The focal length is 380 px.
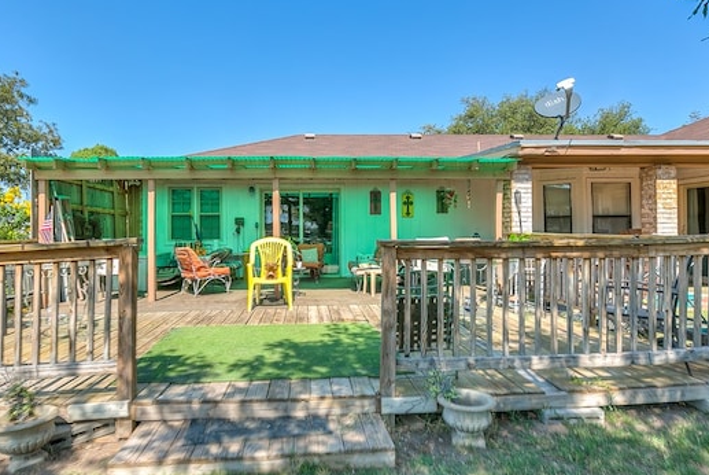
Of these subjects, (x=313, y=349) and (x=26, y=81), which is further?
(x=26, y=81)

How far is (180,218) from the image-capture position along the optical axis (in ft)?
29.1

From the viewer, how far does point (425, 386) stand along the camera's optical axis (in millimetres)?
2894

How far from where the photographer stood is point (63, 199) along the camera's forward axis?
6812 mm

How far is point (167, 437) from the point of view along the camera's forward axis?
2.45 m

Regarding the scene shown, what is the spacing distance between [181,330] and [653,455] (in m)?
4.34

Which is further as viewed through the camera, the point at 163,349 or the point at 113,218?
the point at 113,218

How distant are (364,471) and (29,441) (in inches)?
78.3

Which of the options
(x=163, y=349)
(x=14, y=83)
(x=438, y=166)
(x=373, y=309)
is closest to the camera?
(x=163, y=349)

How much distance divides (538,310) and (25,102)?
29.0 metres

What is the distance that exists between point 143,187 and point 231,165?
3939 millimetres

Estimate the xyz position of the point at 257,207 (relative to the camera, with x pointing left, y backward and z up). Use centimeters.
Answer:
(239, -914, 74)

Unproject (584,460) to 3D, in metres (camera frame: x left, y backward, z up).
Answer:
(-1.41, -2.50, -1.36)

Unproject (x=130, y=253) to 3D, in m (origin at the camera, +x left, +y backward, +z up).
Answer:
(1.53, -2.53, -0.10)

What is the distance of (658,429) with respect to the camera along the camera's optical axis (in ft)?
9.43

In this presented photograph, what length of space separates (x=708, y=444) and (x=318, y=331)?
10.7ft

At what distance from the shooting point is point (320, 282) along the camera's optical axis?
8.21 meters

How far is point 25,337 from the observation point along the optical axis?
4164 millimetres

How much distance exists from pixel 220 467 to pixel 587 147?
7423mm

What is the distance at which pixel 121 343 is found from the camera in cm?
252

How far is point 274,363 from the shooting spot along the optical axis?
11.2ft

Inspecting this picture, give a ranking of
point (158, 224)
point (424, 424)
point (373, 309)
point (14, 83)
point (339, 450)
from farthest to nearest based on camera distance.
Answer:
point (14, 83) > point (158, 224) > point (373, 309) > point (424, 424) > point (339, 450)

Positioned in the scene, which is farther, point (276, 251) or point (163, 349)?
point (276, 251)
